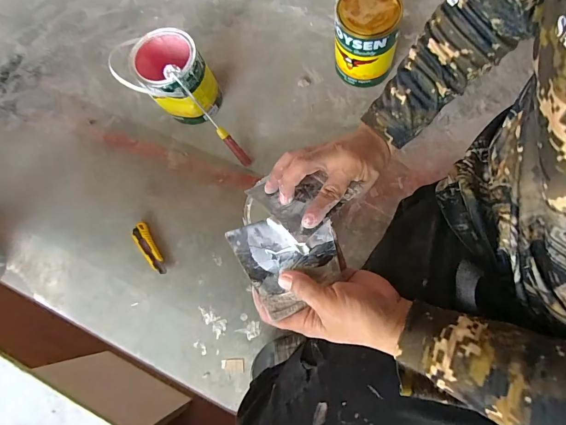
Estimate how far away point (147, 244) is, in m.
0.89
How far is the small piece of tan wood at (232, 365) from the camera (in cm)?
80.7
